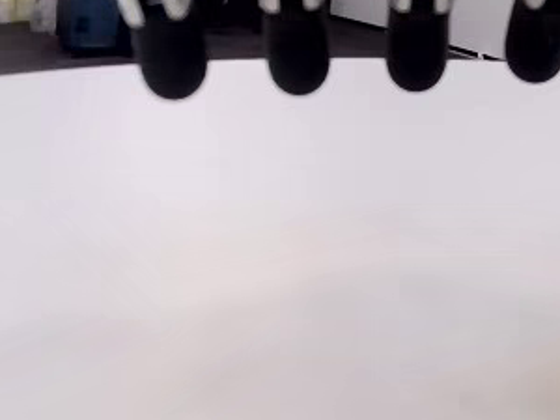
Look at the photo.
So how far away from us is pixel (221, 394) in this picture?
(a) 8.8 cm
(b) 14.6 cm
(b)
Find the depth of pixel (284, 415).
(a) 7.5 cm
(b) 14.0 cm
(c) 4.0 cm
(b)
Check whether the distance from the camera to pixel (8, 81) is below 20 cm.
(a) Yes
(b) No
(b)
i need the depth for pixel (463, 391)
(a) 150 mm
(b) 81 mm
(a)
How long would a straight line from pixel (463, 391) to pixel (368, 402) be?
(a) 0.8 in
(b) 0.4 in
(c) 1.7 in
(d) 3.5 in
(a)
